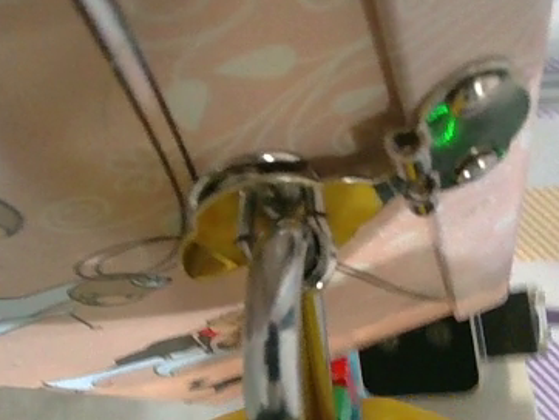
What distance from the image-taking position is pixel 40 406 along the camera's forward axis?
207 mm

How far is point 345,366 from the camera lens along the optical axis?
1.672ft

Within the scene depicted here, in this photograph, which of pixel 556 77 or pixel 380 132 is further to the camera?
pixel 556 77

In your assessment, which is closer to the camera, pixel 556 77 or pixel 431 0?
pixel 431 0

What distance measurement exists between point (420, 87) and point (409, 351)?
15.4 cm

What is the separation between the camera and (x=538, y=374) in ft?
2.093

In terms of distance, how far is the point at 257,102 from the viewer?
0.060 metres

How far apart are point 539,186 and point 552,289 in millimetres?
122

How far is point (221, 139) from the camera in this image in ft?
0.212

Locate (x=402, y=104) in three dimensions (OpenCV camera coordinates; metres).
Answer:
(0.013, -0.011, 0.064)

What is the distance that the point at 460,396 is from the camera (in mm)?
193

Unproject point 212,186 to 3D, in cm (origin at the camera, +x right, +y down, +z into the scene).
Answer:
(-0.8, -0.3, 7.0)

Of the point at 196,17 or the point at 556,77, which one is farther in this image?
the point at 556,77

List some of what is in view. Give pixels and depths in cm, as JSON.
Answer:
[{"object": "padlock", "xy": [277, 325], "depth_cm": 5.9}]

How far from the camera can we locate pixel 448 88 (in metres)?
0.062

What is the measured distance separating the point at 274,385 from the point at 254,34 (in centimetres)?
3.2

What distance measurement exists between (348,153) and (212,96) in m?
0.019

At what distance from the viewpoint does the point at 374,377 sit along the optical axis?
20.1 cm
